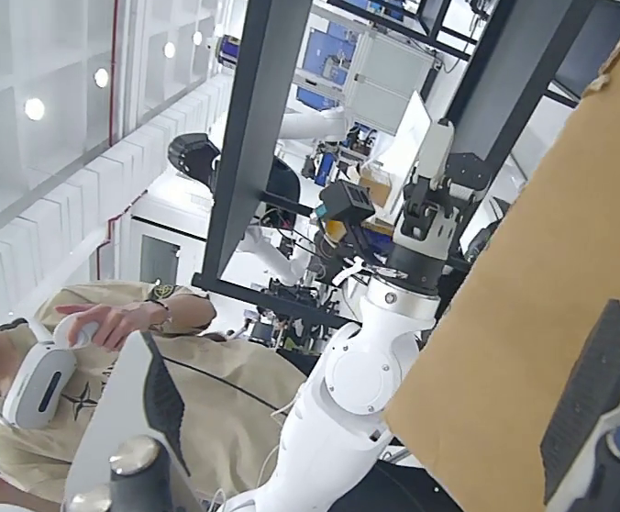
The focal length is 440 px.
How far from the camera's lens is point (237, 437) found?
0.752m

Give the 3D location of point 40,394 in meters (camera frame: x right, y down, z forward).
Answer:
(-0.439, 0.232, 0.788)

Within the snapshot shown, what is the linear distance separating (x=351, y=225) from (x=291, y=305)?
29.9 centimetres

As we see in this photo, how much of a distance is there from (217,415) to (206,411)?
0.019 meters

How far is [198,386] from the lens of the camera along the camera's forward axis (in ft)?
2.628

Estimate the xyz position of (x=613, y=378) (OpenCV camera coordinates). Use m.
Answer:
(0.057, 0.024, 0.074)

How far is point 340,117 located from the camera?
140.7cm

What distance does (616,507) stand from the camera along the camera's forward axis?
58mm

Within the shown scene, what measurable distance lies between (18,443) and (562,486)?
3.063 feet

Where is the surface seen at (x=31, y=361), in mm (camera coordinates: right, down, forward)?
(-449, 178, 786)

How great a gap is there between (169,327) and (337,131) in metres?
0.807

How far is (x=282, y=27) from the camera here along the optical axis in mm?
605

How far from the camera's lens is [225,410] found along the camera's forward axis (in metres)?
0.774

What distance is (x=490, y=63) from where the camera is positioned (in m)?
0.685

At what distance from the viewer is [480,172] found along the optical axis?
17.67 inches

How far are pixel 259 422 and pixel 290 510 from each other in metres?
0.292

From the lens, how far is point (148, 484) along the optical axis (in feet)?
0.259

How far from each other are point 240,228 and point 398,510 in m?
0.591
